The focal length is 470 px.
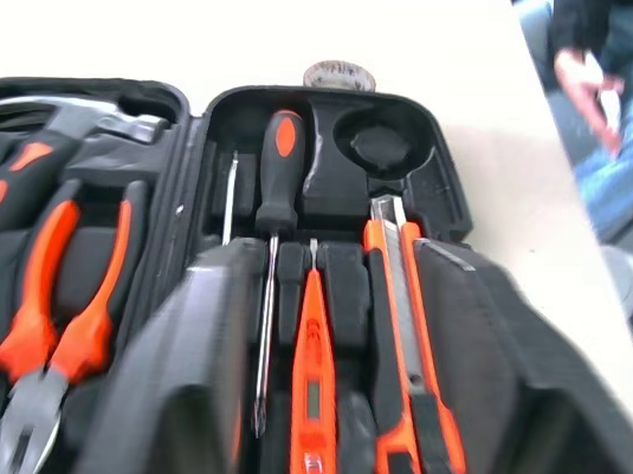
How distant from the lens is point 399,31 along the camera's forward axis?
15.28 inches

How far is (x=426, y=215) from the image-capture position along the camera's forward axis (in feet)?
0.80

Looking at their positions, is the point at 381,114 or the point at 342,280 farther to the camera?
the point at 381,114

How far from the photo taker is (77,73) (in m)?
0.33

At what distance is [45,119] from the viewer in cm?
26.9

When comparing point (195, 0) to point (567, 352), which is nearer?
point (567, 352)

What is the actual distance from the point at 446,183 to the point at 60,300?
201mm

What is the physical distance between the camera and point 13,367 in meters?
0.18

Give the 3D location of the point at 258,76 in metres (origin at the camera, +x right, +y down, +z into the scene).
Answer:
(-0.043, -0.119, 0.340)

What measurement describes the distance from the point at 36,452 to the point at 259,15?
0.35m

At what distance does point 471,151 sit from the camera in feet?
1.02

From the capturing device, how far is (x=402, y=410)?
0.19 m

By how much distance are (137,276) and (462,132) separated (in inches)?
9.06

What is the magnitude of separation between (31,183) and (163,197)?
0.226 feet

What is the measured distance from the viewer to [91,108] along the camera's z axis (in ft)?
0.89

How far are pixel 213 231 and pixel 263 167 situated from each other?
0.154 ft

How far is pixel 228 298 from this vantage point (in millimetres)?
73

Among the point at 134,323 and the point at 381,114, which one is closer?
the point at 134,323

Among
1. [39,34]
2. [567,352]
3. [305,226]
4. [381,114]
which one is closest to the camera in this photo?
[567,352]

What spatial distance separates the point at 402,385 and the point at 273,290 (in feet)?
0.23

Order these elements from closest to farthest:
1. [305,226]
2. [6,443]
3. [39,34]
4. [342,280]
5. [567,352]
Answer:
[567,352], [6,443], [342,280], [305,226], [39,34]

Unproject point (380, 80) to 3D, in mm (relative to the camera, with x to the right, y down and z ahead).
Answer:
(47, -116, 348)

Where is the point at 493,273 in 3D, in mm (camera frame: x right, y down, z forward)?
(30, 6, 79)
